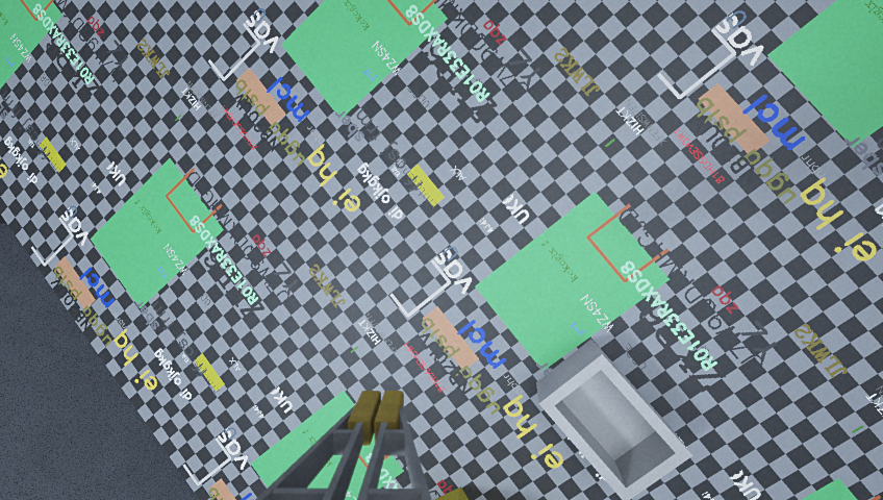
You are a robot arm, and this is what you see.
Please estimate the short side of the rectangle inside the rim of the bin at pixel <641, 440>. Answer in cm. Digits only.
4.2
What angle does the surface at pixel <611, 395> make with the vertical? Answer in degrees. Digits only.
90
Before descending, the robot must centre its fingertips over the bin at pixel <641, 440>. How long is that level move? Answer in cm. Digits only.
13.7
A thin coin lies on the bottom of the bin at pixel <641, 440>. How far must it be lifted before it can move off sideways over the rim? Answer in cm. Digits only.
3.6
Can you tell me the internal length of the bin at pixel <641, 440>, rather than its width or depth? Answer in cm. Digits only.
7.4
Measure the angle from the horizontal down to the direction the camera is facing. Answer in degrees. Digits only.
79
